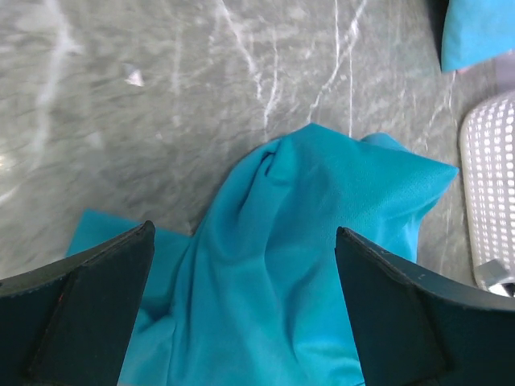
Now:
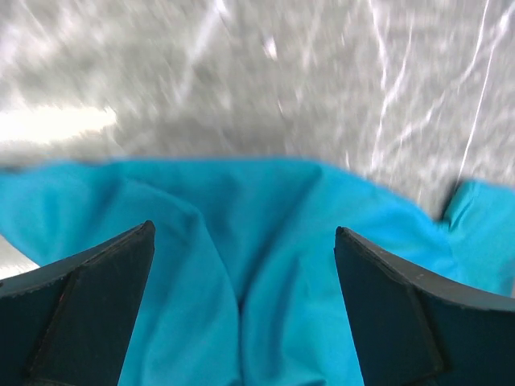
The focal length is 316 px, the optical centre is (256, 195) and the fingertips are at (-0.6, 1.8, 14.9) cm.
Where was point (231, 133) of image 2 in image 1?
[109, 172]
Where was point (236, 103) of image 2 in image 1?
[109, 140]
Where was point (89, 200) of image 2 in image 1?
out of view
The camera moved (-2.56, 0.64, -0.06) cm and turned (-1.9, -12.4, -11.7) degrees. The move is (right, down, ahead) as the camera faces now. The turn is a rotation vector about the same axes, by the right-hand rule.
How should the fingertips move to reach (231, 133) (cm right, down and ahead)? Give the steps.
Match in image 1: (109, 172)
Lens distortion: small
With the camera's turn undone = (109, 172) rotated by (1.9, 12.4, 11.7) degrees = (193, 143)
Disparity in x = 193 − 231 = -38 px
Pixels from centre = 193 − 256 = -63 px
Depth = (focal length × move right − pixels from centre × move ahead) / disparity = (316 × (-2.56) − (-63) × (-0.06)) / (-38) = (-808.96 − 3.78) / (-38) = -812.74 / (-38) = 21.4 cm
Right of the camera = (x − centre x) × depth / focal length = (231 − 256) × 21.4 / 316 = -1.7 cm
Down from the camera = (y − centre y) × depth / focal length = (133 − 195) × 21.4 / 316 = -4.2 cm
From the fingertips = (right, down, depth) − fingertips = (-1.7, -4.2, 21.4) − (-0.6, 1.8, 14.9) = (-1.1, -6.0, 6.5) cm
Would closing now pinch that exact spot? no
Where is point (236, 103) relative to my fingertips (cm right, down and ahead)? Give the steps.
Match in image 1: (109, 140)
Lens distortion: small
With the camera's turn undone = (109, 140) rotated by (1.9, 12.4, 11.7) degrees = (198, 113)
Disparity in x = 198 − 236 = -38 px
Pixels from centre = 198 − 256 = -58 px
Depth = (focal length × move right − pixels from centre × move ahead) / disparity = (316 × (-2.56) − (-58) × (-0.06)) / (-38) = (-808.96 − 3.48) / (-38) = -812.44 / (-38) = 21.4 cm
Right of the camera = (x − centre x) × depth / focal length = (236 − 256) × 21.4 / 316 = -1.4 cm
Down from the camera = (y − centre y) × depth / focal length = (103 − 195) × 21.4 / 316 = -6.2 cm
From the fingertips = (right, down, depth) − fingertips = (-1.4, -6.2, 21.4) − (-0.6, 1.8, 14.9) = (-0.8, -8.0, 6.5) cm
Would closing now pinch that exact spot? no
